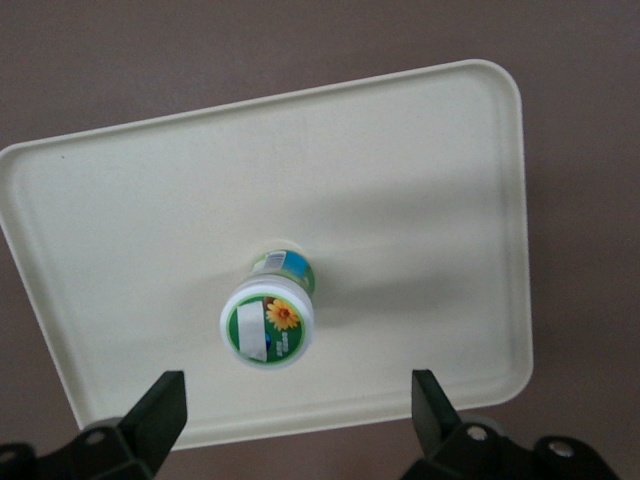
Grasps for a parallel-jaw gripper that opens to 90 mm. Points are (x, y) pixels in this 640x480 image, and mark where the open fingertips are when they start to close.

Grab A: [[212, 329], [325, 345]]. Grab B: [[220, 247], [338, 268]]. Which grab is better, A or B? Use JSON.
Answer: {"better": "A", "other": "slips"}

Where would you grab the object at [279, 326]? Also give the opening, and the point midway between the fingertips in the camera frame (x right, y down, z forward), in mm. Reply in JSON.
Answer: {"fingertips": [[216, 290], [328, 324]], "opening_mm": 76, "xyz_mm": [-34, 44, 251]}

